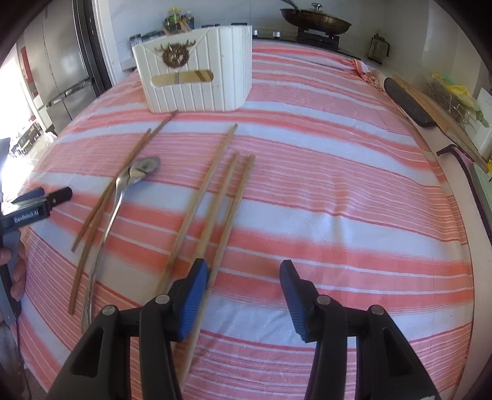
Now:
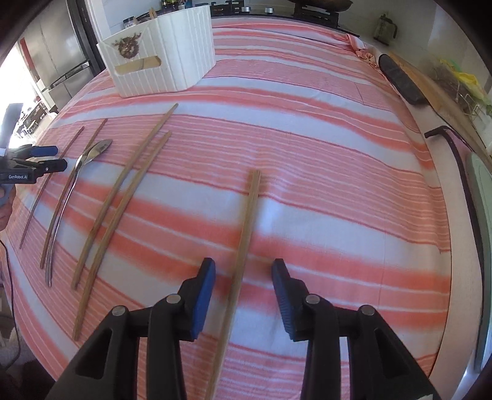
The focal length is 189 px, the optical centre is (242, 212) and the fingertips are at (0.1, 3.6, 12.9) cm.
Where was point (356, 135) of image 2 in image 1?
[395, 161]
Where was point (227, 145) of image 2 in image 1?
[306, 170]
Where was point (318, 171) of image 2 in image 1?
[379, 193]
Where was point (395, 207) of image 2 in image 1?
[429, 216]
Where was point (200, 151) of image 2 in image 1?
[284, 176]
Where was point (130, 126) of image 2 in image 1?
[180, 144]
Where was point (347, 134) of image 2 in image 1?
[389, 159]
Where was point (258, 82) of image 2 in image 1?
[305, 109]
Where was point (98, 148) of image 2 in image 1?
[139, 166]
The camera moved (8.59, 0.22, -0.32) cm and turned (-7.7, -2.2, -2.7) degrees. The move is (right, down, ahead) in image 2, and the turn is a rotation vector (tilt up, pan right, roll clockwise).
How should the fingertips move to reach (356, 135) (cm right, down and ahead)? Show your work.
Same point in image 1: (395, 161)
Lens distortion: too large to triangulate
Estimated depth ~ 17.0 cm
Right of the camera ~ 12.7 cm
Down from the camera ~ -8.6 cm
Offset = (right, down, depth) - fingertips = (12.7, -8.6, 17.0) - (0.1, 3.6, 12.9) = (12.6, -12.2, 4.1) cm
If I closed now, would that point be between the fingertips? no
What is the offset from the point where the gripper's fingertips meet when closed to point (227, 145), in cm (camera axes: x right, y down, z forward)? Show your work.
Same point in image 1: (306, 170)
Lens distortion: small
With the camera's turn undone = (306, 170) rotated by (7.7, 2.2, 2.7) degrees = (320, 145)
Shift in x = 320 - 227 = 93 px
Pixels from centre = 320 - 242 = 78 px
Depth = (focal length * move right - pixels from centre * move ahead) / shift = (189 * 8.59 - 78 * (-0.32)) / 93 = (1623.51 - (-24.96)) / 93 = 1648.47 / 93 = 17.7 cm
Right of the camera ~ -1.5 cm
Down from the camera ~ -6.6 cm
Offset = (right, down, depth) - fingertips = (-1.5, -6.6, 17.7) - (0.1, 3.6, 12.9) = (-1.6, -10.2, 4.8) cm
If I closed now, would that point be between the fingertips? no
